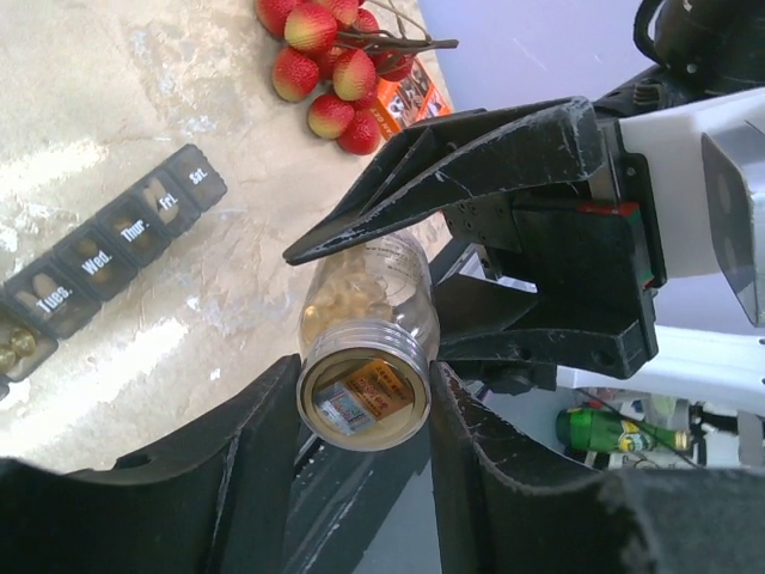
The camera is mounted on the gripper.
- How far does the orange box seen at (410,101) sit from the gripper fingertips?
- 16.4 in
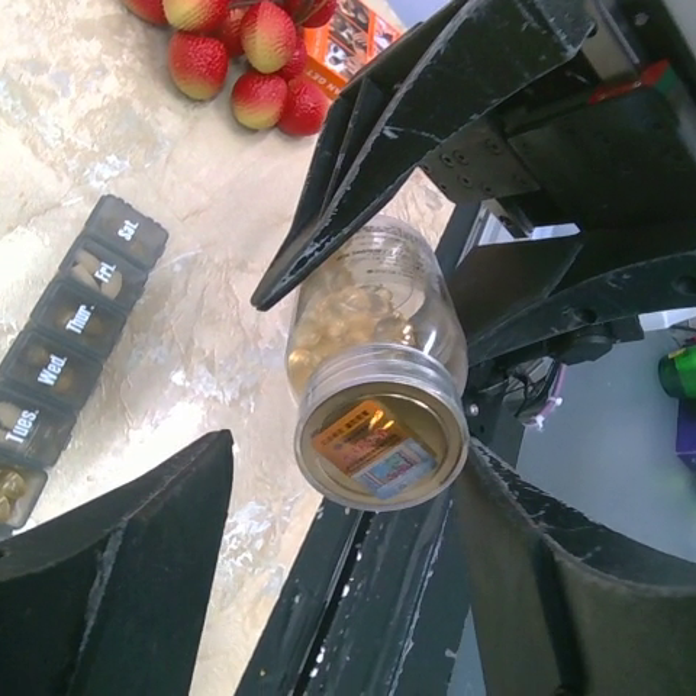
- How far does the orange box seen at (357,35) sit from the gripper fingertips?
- 17.0 in
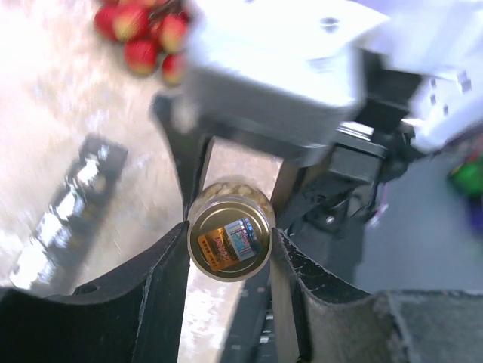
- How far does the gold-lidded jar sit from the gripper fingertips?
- 0.7 in
